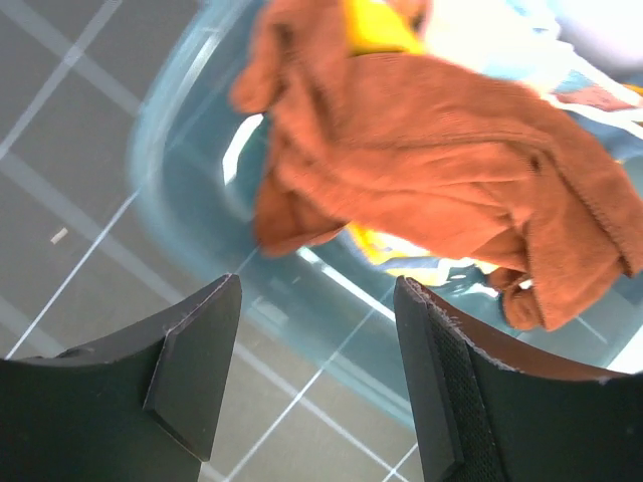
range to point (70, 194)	33 cm.
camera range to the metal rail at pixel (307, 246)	No metal rail in view.
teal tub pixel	(192, 171)
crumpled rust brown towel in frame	True.
